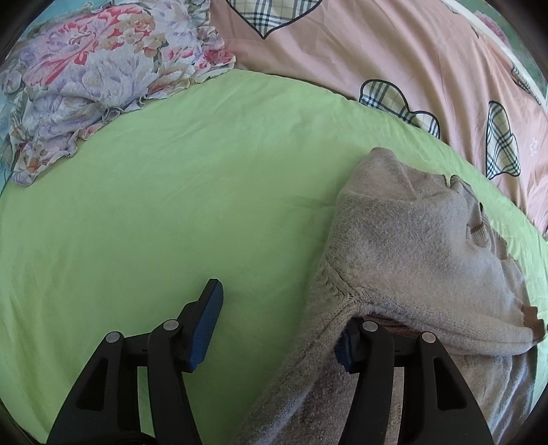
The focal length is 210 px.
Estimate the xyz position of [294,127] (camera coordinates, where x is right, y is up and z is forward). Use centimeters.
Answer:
(2.9, 11.8, 22.3)

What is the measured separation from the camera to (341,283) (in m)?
0.091

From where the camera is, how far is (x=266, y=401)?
6.6 cm

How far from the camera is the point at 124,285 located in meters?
0.098

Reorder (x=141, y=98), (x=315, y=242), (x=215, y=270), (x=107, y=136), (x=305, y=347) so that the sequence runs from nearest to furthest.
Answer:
1. (x=305, y=347)
2. (x=215, y=270)
3. (x=315, y=242)
4. (x=107, y=136)
5. (x=141, y=98)

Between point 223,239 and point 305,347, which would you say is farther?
point 223,239

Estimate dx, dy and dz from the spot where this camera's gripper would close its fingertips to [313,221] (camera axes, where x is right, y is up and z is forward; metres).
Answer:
(0.032, 0.041, 0.022)

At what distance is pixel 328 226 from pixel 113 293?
151 millimetres

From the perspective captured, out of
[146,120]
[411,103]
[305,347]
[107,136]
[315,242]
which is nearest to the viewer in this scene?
[305,347]

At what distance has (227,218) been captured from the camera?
142 millimetres

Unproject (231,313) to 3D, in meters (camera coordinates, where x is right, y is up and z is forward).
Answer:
(-0.020, -0.043, 0.102)

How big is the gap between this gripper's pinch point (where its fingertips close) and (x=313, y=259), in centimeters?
3.3

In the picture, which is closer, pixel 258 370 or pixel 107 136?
pixel 258 370

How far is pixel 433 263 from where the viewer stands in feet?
0.301

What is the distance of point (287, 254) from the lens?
131 mm

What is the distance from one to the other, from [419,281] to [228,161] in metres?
0.171

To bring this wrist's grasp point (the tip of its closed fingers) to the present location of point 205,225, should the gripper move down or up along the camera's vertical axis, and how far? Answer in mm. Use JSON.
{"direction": "up", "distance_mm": 38}

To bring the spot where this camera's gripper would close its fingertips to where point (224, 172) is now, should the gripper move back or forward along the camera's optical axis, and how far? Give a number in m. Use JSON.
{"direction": "forward", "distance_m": 0.040}

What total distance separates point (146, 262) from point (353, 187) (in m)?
0.148

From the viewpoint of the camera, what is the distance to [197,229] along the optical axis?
0.132m

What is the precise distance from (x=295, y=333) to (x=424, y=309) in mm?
68

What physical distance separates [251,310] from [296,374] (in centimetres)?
4.4

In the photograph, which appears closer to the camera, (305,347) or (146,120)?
(305,347)

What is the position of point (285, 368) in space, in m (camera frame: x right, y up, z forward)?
(0.007, -0.057, 0.073)

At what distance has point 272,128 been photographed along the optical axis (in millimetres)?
216

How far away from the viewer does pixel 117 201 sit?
134 mm

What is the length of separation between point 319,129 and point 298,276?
188mm
